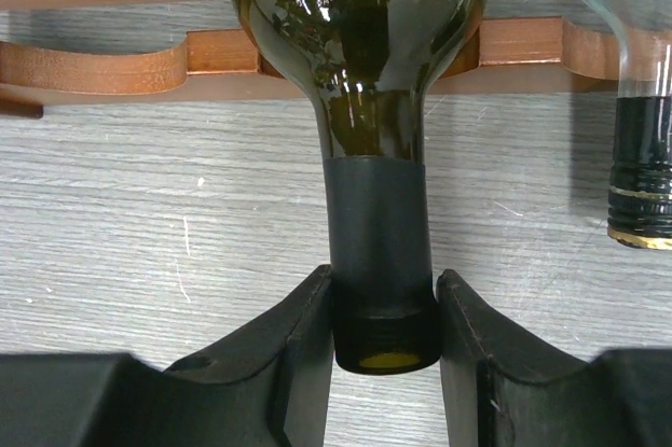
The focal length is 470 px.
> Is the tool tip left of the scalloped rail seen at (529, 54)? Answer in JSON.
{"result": true}
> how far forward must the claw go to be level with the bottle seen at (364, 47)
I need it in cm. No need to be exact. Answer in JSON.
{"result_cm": 2}
